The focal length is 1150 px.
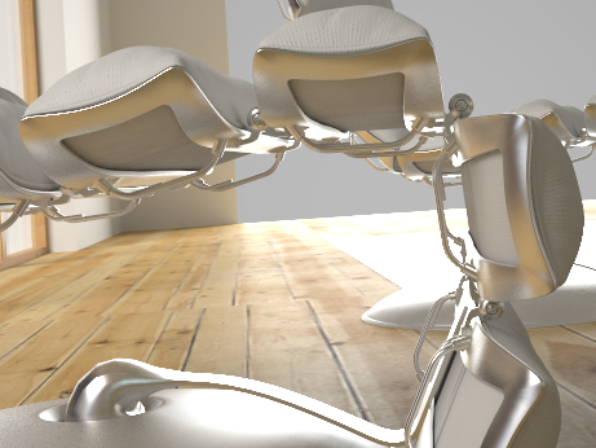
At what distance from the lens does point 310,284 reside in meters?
2.91

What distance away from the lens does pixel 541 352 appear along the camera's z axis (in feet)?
5.28

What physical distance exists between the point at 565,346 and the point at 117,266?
2679mm

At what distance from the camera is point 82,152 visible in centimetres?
83

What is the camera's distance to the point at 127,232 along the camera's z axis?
24.0 feet

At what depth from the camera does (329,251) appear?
4110 millimetres

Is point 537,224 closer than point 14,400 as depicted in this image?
Yes

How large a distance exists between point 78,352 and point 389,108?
4.05 feet

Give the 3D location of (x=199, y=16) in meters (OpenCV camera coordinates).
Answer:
(-0.64, -1.35, 7.47)

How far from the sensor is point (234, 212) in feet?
24.7

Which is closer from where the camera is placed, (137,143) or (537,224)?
(537,224)

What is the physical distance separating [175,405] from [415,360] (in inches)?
11.0

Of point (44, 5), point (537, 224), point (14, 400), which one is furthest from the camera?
point (44, 5)

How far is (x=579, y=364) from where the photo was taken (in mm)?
1495

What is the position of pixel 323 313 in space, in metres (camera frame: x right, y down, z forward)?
(0.05, 0.17, 2.26)

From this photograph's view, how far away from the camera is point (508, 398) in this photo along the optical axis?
770mm

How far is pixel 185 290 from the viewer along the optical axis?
9.76ft

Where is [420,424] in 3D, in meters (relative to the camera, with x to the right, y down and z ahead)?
(0.11, 0.18, 1.03)

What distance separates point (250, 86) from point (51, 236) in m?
4.38

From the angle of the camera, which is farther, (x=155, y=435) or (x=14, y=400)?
(x=14, y=400)

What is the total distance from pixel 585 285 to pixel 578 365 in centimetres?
53

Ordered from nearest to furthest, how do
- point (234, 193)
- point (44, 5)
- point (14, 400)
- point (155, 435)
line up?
1. point (155, 435)
2. point (14, 400)
3. point (44, 5)
4. point (234, 193)

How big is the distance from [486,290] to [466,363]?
0.20 ft
